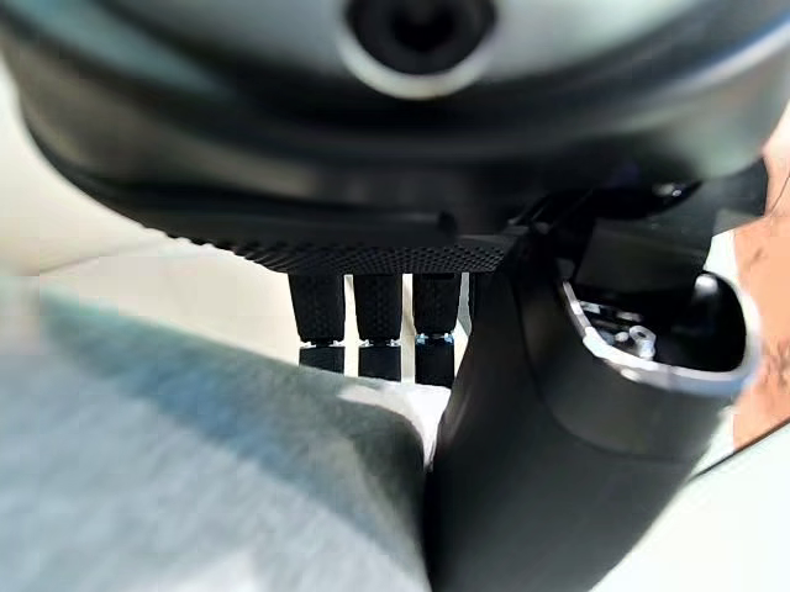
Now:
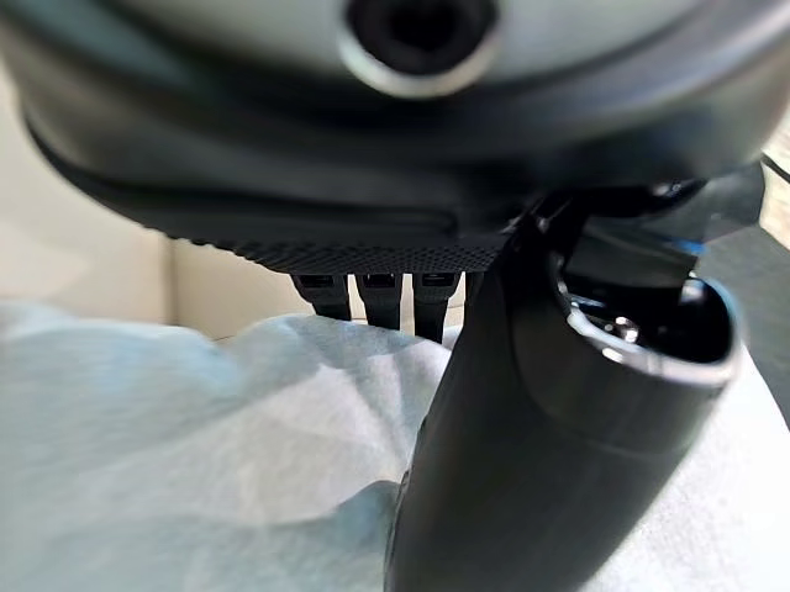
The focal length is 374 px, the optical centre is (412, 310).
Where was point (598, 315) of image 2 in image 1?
on the gripper
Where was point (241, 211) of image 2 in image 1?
on the gripper
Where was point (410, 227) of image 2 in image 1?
on the gripper
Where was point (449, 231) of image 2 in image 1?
on the gripper
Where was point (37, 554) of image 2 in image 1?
out of view
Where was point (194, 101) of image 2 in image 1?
on the gripper
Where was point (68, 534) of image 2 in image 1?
out of view
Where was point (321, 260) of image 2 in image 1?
on the gripper
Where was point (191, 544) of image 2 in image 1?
out of view
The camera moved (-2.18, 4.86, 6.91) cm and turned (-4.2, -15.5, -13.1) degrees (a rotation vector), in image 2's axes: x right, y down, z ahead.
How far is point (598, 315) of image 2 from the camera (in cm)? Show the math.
In image 1: it moves with the camera, so can't triangulate
Estimated depth ≈ 6.4 cm
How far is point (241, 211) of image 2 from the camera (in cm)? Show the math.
In image 1: it moves with the camera, so can't triangulate
Estimated depth ≈ 6.3 cm
